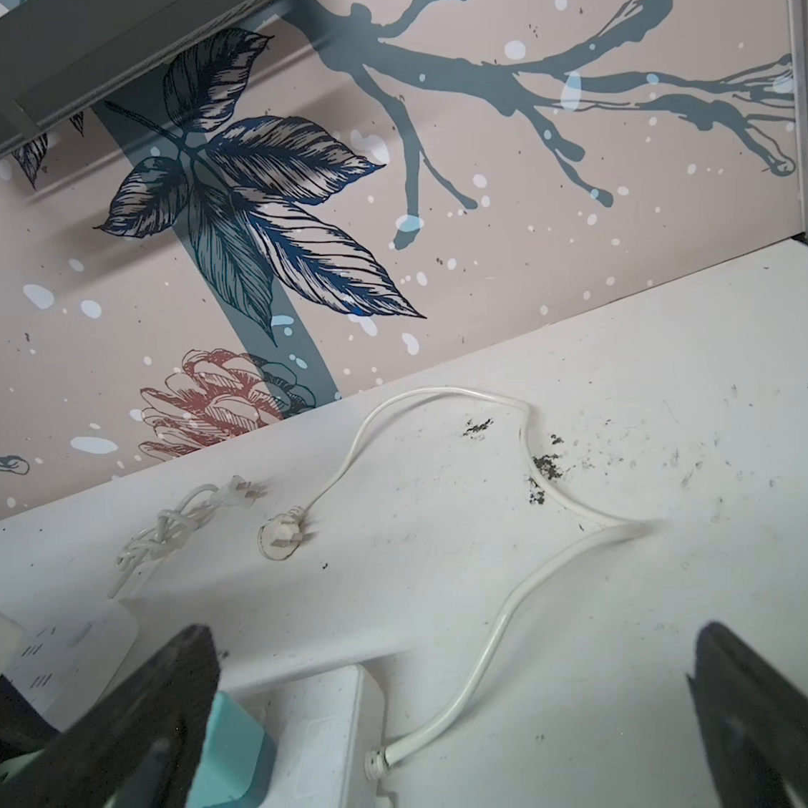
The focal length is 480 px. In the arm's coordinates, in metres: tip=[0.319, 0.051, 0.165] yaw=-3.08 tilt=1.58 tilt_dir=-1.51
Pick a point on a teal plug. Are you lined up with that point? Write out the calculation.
Teal plug: pixel (235, 758)
Going straight down, the gripper lands: below the image
Gap right in the image ~ -0.135 m
Gap up in the image ~ 0.051 m
Image right, in the arm's axes = (cos(yaw), sin(yaw)) = (cos(-3.08), sin(-3.08)) = (-0.998, -0.062)
Image up, in the arm's axes = (-sin(yaw), cos(yaw)) = (0.062, -0.998)
Move = gap right * image right + gap up * image up = -0.135 * (-0.998, -0.062) + 0.051 * (0.062, -0.998) = (0.138, -0.043) m
Goal = tip + move = (0.319, 0.051) + (0.138, -0.043) = (0.457, 0.008) m
Distance to move = sqrt(0.138**2 + (-0.043)**2) = 0.145 m
Lined up (within 0.02 m)? 0.145 >= 0.02, so no
